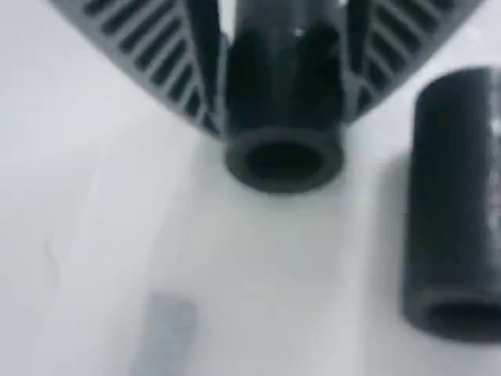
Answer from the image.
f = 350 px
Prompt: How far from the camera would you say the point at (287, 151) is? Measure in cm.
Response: Approximately 13.2 centimeters.

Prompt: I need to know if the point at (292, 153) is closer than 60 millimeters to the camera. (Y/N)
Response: N.

